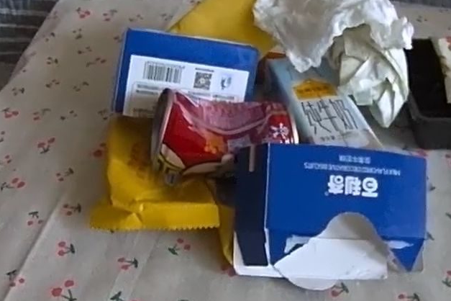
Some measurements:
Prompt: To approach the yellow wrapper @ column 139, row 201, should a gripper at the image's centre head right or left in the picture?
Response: Left

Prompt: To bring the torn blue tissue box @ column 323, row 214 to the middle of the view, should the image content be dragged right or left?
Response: Left

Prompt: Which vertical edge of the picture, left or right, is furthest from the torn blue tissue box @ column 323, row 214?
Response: Left

